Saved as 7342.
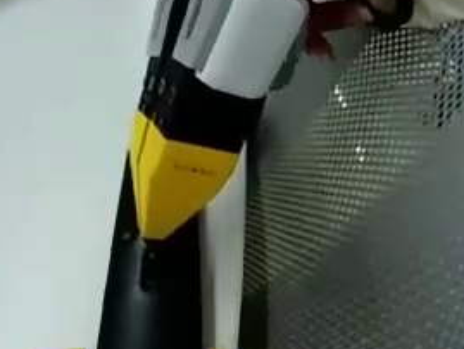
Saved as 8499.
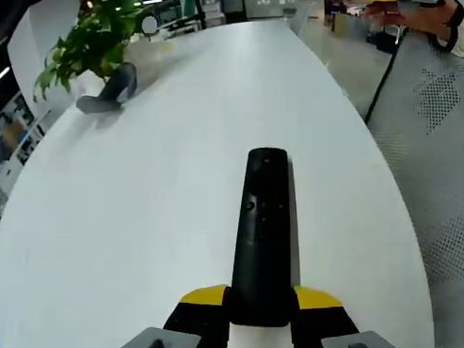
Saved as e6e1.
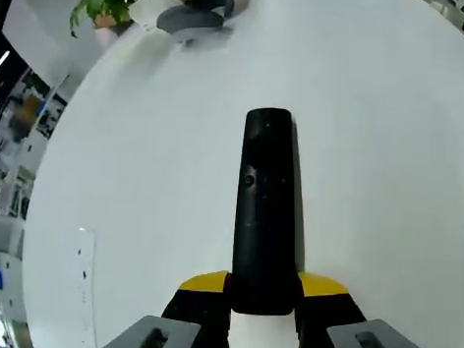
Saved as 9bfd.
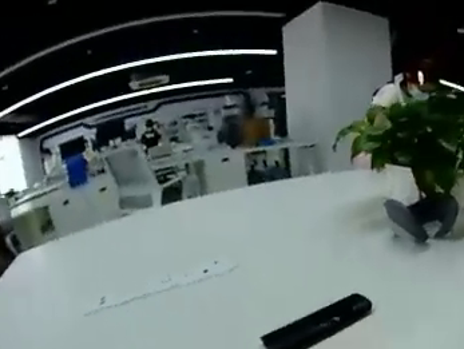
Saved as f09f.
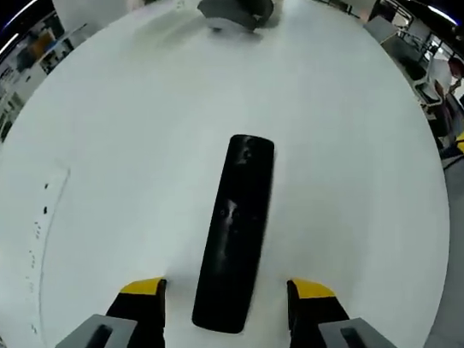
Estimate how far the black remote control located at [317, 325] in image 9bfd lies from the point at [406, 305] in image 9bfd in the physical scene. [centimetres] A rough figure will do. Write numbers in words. Thirteen centimetres
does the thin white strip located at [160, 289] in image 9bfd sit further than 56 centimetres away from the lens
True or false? False
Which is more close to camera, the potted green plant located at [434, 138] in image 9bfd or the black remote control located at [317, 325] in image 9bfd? The black remote control
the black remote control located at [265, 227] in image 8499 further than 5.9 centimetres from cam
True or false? True
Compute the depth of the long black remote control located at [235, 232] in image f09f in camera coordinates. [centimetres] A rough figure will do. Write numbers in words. Twelve centimetres
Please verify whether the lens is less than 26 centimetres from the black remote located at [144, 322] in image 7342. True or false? True
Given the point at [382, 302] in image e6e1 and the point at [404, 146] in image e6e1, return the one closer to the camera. The point at [382, 302] in image e6e1
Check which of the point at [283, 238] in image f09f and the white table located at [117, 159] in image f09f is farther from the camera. The white table located at [117, 159] in image f09f
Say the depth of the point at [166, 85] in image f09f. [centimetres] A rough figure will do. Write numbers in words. Twenty centimetres
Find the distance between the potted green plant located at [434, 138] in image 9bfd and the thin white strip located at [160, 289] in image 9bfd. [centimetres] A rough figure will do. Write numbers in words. Sixty centimetres
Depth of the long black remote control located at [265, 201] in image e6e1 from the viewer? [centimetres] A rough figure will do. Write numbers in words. Thirteen centimetres
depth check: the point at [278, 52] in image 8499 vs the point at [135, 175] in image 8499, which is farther The point at [278, 52] in image 8499
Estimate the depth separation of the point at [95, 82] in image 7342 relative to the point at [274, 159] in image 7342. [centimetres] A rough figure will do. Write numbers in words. Six centimetres
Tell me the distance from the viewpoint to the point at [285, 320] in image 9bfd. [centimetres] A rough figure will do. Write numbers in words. Thirty-two centimetres
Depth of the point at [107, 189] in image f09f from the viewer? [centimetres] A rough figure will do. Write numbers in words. Fourteen centimetres
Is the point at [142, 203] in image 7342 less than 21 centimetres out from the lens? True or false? True
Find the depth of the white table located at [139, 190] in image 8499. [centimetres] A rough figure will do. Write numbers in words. Twenty-one centimetres
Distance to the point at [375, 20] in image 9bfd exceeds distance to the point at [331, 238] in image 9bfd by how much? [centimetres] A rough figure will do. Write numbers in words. Two hundred twenty centimetres
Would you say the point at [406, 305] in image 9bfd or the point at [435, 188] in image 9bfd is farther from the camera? The point at [435, 188] in image 9bfd
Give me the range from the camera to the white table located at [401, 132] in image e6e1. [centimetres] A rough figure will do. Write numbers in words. Twelve centimetres
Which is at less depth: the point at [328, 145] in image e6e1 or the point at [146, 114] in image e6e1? The point at [328, 145] in image e6e1
